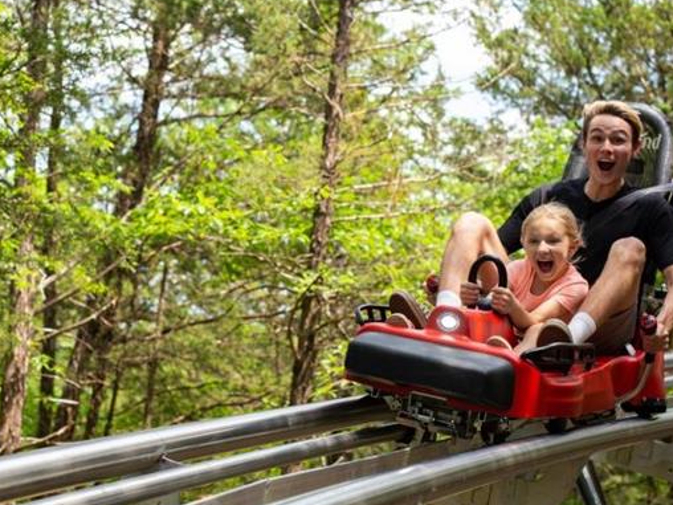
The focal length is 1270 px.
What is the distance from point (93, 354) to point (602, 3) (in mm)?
8220

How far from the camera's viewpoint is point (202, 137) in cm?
1516

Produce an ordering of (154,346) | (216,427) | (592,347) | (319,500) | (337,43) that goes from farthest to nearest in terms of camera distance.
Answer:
(154,346) → (337,43) → (592,347) → (216,427) → (319,500)

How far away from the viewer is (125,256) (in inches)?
531

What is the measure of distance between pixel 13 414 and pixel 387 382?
9961mm

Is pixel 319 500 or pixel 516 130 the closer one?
pixel 319 500

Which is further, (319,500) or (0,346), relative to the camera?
(0,346)

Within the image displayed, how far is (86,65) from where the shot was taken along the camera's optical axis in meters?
10.1

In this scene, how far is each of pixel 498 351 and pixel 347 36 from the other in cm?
915

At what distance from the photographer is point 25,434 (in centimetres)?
1906

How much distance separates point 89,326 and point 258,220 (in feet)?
16.5

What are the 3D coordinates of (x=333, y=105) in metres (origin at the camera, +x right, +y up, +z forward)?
(-0.03, 1.44, 12.43)

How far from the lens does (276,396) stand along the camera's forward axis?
51.1ft

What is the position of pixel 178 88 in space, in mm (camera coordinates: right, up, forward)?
(-2159, 2241, 17242)

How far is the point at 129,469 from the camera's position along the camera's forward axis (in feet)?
10.4

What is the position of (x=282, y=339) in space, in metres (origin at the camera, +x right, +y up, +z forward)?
(-0.70, -1.14, 16.67)

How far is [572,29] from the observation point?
1698 centimetres

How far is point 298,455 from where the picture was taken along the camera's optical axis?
3.73 meters

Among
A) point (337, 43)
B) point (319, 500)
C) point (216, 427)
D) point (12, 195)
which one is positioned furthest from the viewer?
point (337, 43)

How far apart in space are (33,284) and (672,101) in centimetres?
865

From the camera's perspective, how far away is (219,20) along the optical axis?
15423mm

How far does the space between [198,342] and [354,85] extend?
5447 millimetres

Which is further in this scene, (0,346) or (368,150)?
(368,150)
